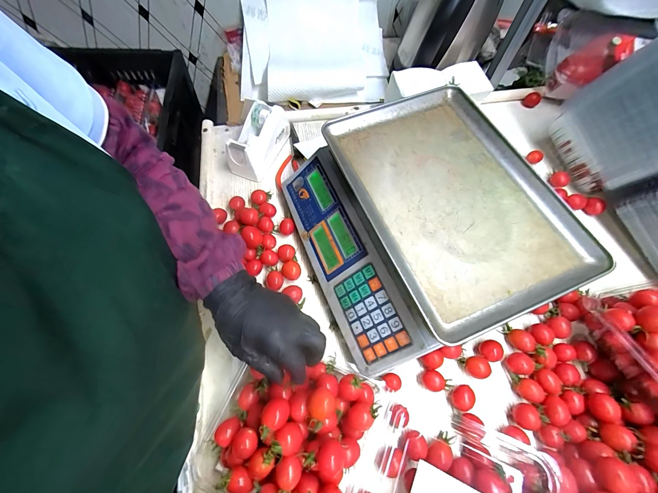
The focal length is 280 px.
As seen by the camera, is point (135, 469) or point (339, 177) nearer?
point (135, 469)

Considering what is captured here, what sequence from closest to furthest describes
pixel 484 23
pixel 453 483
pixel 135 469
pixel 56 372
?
pixel 56 372 → pixel 135 469 → pixel 453 483 → pixel 484 23

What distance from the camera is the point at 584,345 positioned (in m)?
0.377

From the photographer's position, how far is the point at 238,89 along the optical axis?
2.076ft

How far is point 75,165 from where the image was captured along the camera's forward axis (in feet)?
0.550

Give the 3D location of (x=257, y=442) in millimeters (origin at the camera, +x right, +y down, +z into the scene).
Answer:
(-76, 207, 300)

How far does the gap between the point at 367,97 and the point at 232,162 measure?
0.326m

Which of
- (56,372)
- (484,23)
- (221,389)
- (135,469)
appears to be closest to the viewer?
(56,372)

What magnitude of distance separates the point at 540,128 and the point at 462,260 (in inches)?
16.61

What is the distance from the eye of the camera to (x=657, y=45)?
36.0cm

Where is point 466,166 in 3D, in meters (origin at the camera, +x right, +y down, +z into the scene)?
(0.188, -0.109, 0.387)

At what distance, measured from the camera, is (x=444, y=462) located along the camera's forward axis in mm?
322

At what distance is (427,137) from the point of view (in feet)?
1.328

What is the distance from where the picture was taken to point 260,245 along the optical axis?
1.435 ft

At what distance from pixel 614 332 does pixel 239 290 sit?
44.0cm

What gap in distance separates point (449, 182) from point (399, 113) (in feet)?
0.450

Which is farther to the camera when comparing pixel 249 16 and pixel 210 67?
pixel 210 67

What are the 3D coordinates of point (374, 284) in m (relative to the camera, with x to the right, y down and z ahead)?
(0.057, 0.048, 0.358)

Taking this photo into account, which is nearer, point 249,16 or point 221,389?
point 221,389

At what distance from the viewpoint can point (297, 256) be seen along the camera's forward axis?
449 millimetres

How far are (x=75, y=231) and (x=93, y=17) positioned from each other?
752mm

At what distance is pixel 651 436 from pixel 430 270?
0.964 feet

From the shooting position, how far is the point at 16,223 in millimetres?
136
